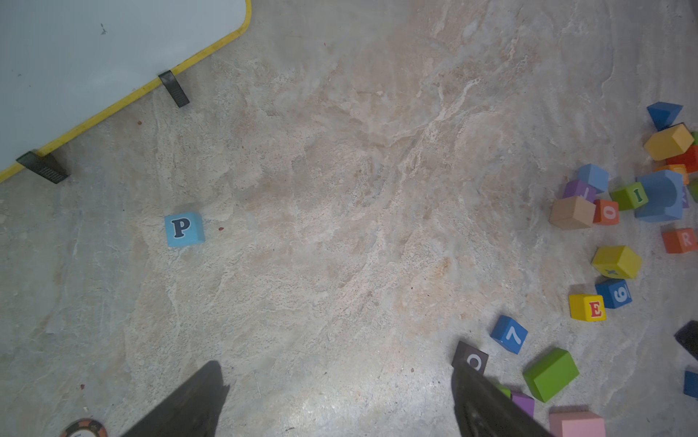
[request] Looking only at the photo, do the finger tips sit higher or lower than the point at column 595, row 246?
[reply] lower
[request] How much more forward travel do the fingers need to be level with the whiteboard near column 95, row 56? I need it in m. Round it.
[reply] 0.19 m
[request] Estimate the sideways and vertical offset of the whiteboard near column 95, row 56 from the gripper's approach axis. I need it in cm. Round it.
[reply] left: 21 cm, up: 12 cm
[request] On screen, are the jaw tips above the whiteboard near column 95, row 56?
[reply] no
